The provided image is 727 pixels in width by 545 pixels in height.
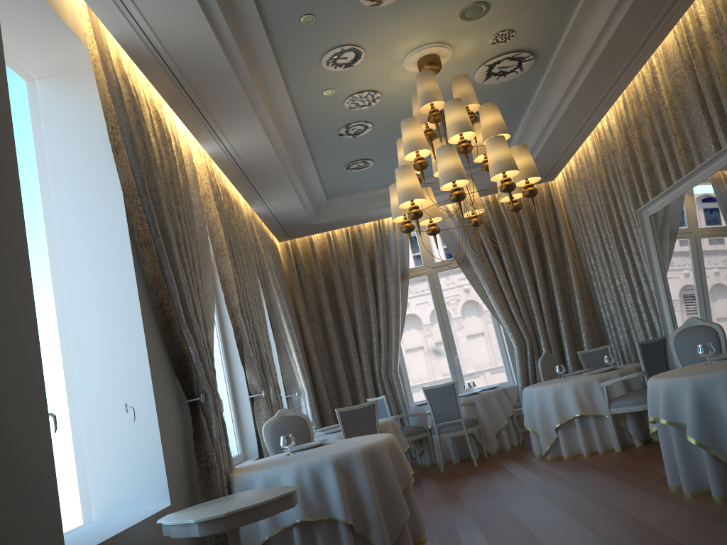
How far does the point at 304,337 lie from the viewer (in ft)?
35.1

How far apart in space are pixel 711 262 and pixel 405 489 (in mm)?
3839

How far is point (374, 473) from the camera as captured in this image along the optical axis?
4725 mm

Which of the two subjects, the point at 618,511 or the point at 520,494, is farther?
the point at 520,494

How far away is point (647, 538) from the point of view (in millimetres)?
3805

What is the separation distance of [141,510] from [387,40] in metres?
4.45

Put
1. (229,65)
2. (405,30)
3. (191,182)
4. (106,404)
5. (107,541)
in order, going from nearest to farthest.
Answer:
(107,541) < (106,404) < (229,65) < (405,30) < (191,182)

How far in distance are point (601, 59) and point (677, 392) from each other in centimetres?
379

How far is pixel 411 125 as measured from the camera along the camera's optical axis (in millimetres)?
5835

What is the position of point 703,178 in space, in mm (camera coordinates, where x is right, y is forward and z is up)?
(3340, 6190, 925)

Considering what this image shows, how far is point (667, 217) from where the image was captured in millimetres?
7065

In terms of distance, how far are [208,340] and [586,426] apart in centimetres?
438

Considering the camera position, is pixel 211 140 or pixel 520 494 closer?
pixel 520 494

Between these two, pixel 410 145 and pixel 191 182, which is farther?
pixel 191 182

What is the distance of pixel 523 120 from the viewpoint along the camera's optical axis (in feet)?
28.1

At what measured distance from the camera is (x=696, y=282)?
6.61m

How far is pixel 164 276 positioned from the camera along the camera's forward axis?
471 centimetres

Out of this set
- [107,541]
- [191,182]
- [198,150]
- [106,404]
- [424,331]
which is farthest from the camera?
[424,331]

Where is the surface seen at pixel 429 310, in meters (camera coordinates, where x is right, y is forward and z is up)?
(1.84, 17.64, -1.06)

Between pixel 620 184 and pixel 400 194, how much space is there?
14.2 ft

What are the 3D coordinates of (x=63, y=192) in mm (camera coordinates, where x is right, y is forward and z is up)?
(-2217, 4653, 590)

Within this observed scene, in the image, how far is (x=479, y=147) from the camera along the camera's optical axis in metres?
6.30

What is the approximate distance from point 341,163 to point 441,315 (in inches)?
147
